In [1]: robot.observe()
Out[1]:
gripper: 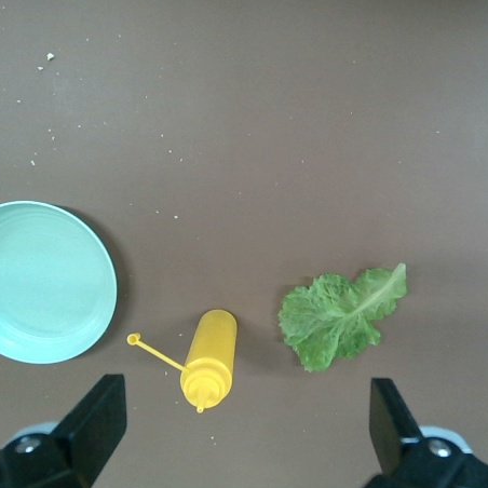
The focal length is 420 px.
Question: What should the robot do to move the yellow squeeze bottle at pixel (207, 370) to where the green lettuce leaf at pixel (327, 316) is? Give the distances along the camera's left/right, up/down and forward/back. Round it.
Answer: 0.12 m right, 0.02 m up, 0.13 m forward

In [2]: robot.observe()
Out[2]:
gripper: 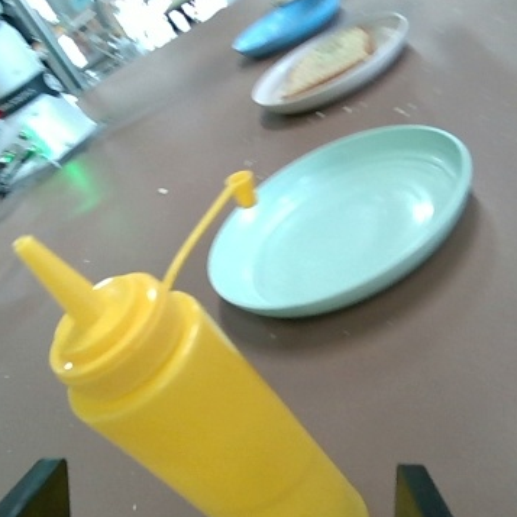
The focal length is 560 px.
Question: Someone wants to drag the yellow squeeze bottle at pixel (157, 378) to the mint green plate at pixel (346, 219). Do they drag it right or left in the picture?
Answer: right

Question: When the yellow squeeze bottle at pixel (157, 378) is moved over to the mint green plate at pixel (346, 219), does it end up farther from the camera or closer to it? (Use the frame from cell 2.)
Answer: farther

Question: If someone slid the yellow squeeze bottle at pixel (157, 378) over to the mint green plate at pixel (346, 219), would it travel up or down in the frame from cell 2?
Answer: up

